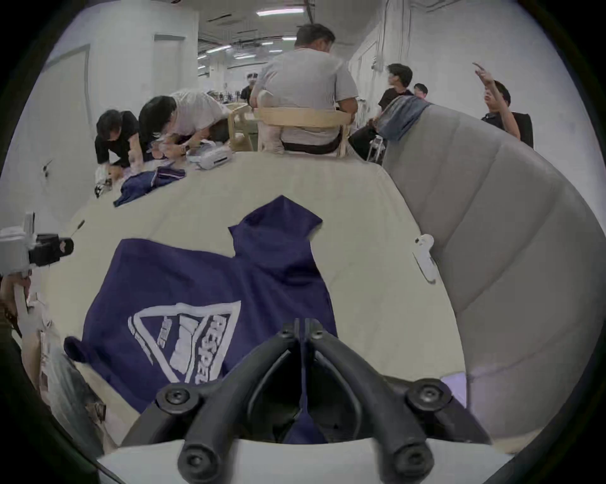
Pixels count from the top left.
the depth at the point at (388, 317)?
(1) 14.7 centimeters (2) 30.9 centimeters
(2) 30.9 centimeters
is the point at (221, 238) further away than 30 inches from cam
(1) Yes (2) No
(2) No
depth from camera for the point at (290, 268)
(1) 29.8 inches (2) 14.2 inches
(2) 14.2 inches
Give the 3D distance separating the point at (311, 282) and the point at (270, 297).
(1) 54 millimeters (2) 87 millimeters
(2) 87 millimeters
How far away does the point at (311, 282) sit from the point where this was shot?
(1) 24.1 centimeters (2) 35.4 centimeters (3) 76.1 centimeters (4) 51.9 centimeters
(2) 35.4 centimeters
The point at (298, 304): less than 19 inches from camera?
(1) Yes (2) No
(1) Yes
